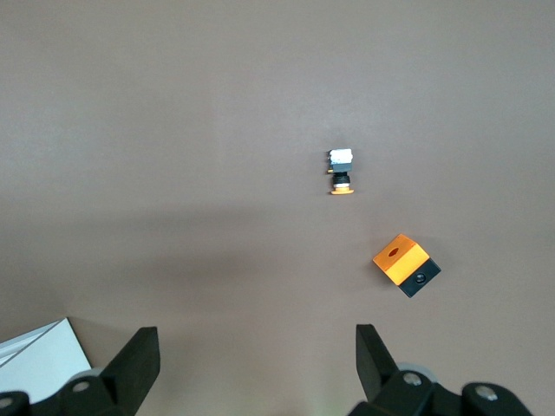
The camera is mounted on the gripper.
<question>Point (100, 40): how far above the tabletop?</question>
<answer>Roughly 0.000 m</answer>
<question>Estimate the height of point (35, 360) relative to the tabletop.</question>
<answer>Roughly 0.108 m</answer>
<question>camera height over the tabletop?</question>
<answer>Roughly 0.596 m</answer>
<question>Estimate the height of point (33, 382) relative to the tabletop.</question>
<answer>Roughly 0.130 m</answer>
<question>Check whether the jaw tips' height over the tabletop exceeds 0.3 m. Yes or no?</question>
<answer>Yes</answer>
